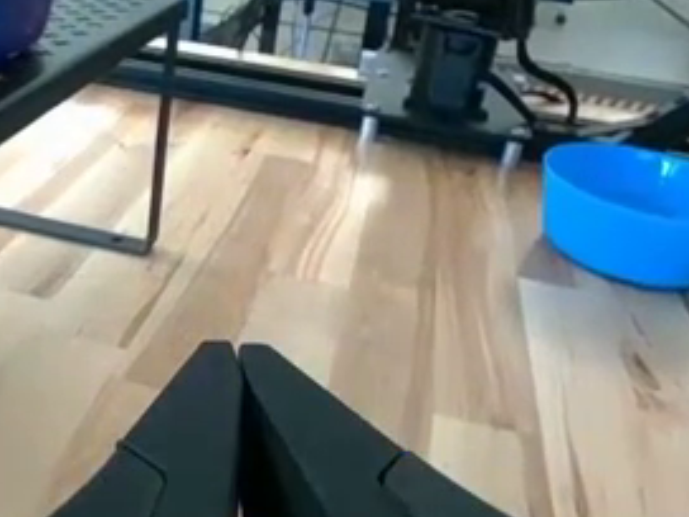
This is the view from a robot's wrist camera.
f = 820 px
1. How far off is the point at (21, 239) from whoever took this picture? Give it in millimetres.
It's about 428 mm away.
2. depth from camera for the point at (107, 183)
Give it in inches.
That's 20.1 in.
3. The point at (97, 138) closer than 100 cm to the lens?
Yep
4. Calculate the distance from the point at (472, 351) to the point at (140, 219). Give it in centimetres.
Around 20.1 cm, point to point.
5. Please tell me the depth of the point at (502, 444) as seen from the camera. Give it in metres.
Its depth is about 0.355 m.
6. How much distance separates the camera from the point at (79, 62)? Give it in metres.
Close to 0.269 m.
